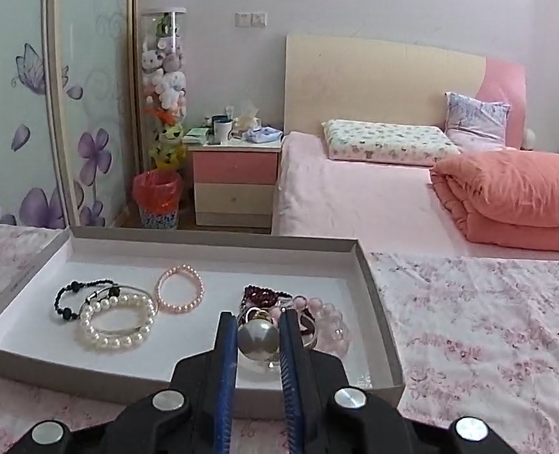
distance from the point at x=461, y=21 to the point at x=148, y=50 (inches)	69.2
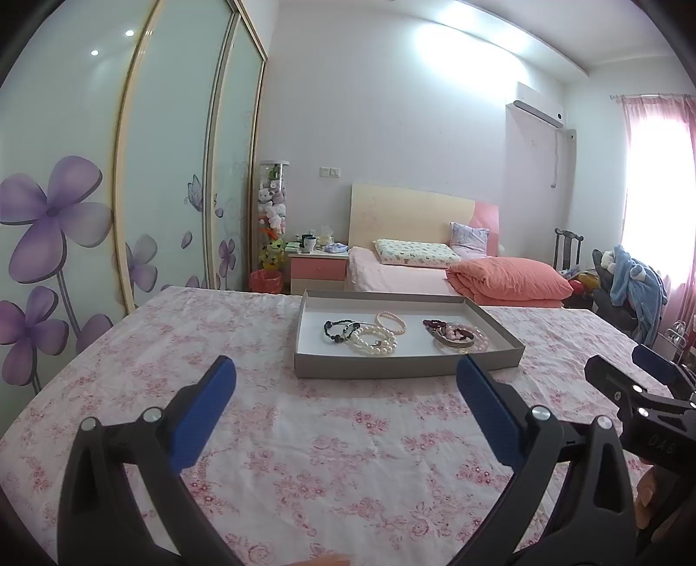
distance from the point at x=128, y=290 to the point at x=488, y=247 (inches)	105.2
